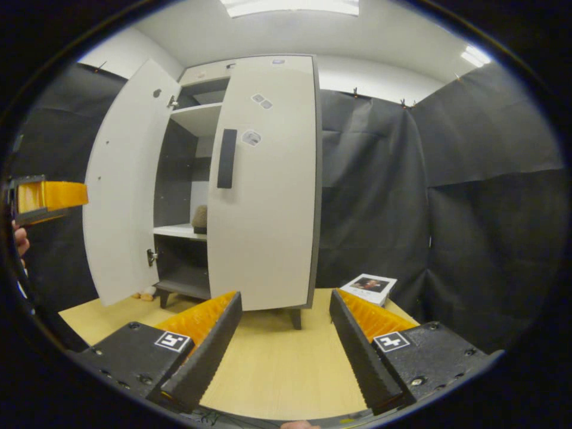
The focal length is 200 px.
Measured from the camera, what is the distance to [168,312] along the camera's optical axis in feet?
1.52

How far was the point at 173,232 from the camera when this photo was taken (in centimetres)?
49.1

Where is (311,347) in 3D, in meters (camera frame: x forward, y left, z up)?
(0.381, -0.069, -0.394)

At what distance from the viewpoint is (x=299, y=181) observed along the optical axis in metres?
0.46

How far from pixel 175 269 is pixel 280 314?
431 mm

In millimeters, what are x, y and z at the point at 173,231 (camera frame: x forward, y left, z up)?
(493, 332, -55)

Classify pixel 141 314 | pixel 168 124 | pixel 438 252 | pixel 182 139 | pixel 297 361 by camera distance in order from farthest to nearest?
pixel 438 252, pixel 182 139, pixel 168 124, pixel 141 314, pixel 297 361

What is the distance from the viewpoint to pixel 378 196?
97.9 cm

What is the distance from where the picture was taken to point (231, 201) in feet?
1.43

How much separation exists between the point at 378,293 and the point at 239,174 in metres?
0.61

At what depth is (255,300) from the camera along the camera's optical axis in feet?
1.43

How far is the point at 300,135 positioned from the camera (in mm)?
460

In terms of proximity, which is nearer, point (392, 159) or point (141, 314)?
point (141, 314)

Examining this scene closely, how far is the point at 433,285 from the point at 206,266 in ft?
4.26

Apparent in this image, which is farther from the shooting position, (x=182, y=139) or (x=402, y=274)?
(x=402, y=274)

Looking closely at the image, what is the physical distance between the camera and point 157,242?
518 mm

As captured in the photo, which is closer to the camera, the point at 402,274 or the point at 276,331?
the point at 276,331

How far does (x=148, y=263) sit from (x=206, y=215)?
279 millimetres

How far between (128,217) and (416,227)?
134.2 centimetres

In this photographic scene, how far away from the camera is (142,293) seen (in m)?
0.50

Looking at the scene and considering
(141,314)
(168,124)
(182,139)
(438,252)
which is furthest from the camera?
(438,252)

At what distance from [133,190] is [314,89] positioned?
628 mm

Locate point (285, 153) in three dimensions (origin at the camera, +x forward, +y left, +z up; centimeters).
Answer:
(45.7, 0.2, 17.3)
